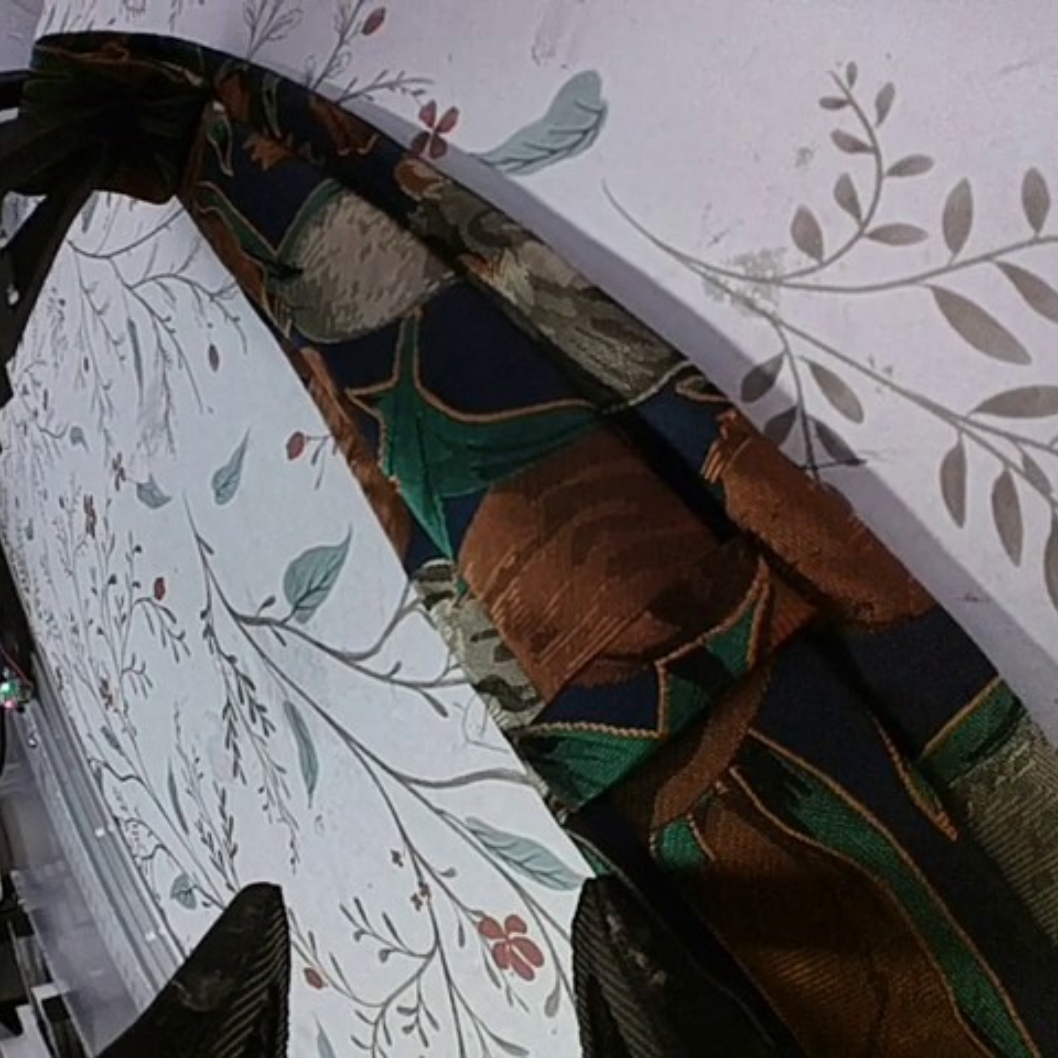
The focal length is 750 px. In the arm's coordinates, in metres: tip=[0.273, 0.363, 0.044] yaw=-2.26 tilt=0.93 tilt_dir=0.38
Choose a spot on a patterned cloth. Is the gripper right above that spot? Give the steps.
Patterned cloth: pixel (737, 695)
Where the gripper would land: (577, 834)
Offset right in the picture ≈ 0.031 m
Offset up in the picture ≈ 0.032 m
Picture right, in the arm's axes = (cos(yaw), sin(yaw)) = (cos(-2.26), sin(-2.26)) = (-0.636, -0.772)
Picture up, in the arm's axes = (-sin(yaw), cos(yaw)) = (0.772, -0.636)
Move = offset right * picture right + offset up * picture up = 0.031 * (-0.636, -0.772) + 0.032 * (0.772, -0.636) = (0.005, -0.044) m
Target = tip + move = (0.273, 0.363) + (0.005, -0.044) = (0.278, 0.319) m
Length of the move = sqrt(0.005^2 + (-0.044)^2) = 0.044 m
Lined up (within 0.02 m)? 0.044 >= 0.02, so no
